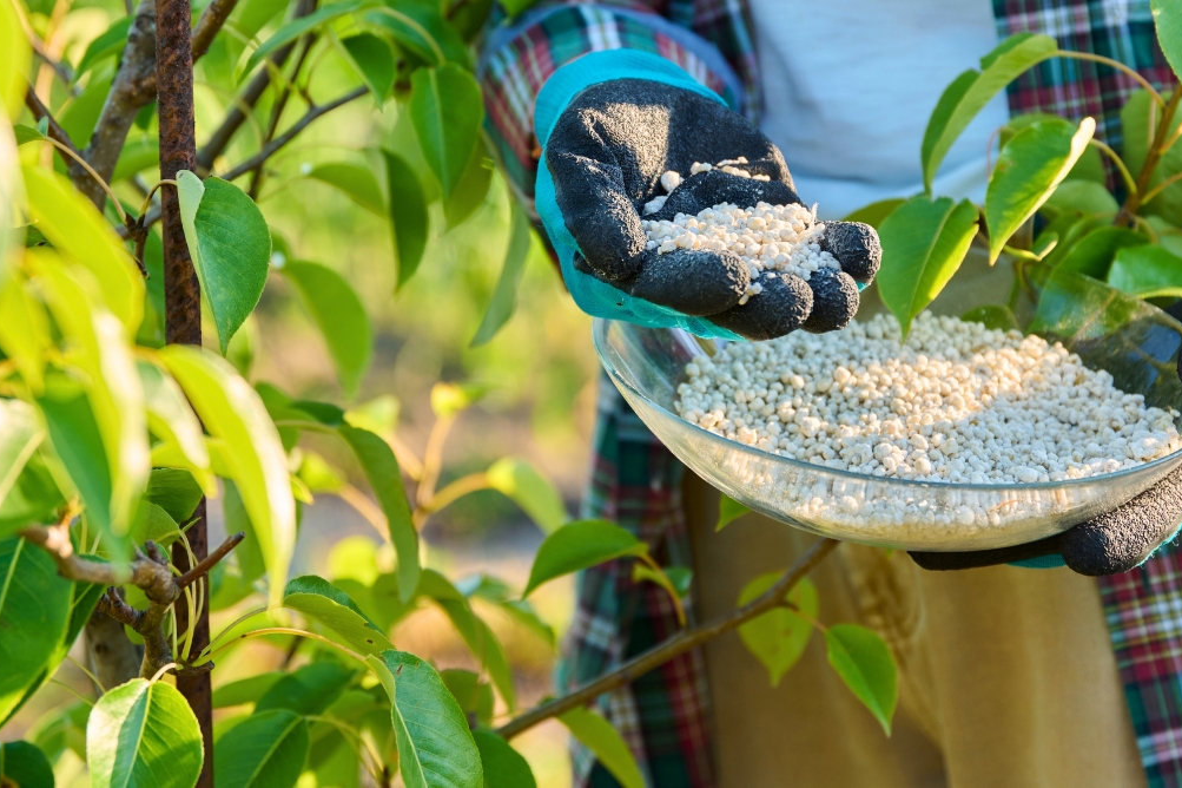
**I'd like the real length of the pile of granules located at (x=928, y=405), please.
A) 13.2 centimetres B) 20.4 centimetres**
B

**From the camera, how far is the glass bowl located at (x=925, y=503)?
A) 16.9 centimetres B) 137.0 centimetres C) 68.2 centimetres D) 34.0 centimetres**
C

